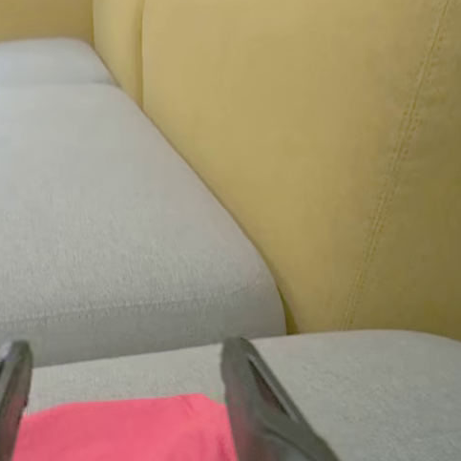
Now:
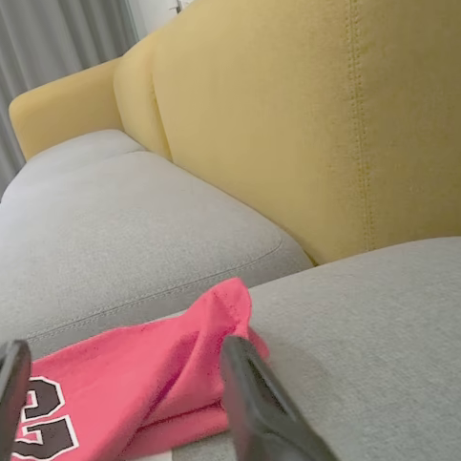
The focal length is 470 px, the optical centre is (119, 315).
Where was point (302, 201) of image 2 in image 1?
[290, 234]
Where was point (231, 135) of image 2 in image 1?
[225, 118]
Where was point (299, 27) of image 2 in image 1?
[359, 40]
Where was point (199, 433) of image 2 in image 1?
out of view
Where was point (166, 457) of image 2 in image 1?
out of view
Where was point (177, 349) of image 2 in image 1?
out of view
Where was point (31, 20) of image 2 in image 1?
out of view
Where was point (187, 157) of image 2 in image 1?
[162, 113]
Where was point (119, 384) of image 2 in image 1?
out of view
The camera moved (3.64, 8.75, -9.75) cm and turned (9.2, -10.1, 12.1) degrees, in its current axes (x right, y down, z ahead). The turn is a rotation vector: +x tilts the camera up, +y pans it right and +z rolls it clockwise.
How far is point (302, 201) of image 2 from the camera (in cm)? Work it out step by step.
In image 1: (290, 234)
Lens distortion: small
Without the rotation = (290, 234) rotated by (-9.2, 10.1, -12.1) degrees = (371, 262)
Disparity in x = 371 − 302 = 69 px
Pixels from centre = 371 − 119 = 252 px
Depth = (focal length × move right − pixels from centre × move ahead) / disparity = (470 × 3.64 − 252 × (-9.75)) / 69 = (1710.8 − (-2457)) / 69 = 4167.8 / 69 = 60.4 cm
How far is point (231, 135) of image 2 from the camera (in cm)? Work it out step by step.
In image 1: (225, 118)
Lens distortion: small
Without the rotation = (225, 118) rotated by (-9.2, 10.1, -12.1) degrees = (271, 168)
Disparity in x = 271 − 231 = 40 px
Pixels from centre = 271 − 119 = 152 px
Depth = (focal length × move right − pixels from centre × move ahead) / disparity = (470 × 3.64 − 152 × (-9.75)) / 40 = (1710.8 − (-1482)) / 40 = 3192.8 / 40 = 79.8 cm
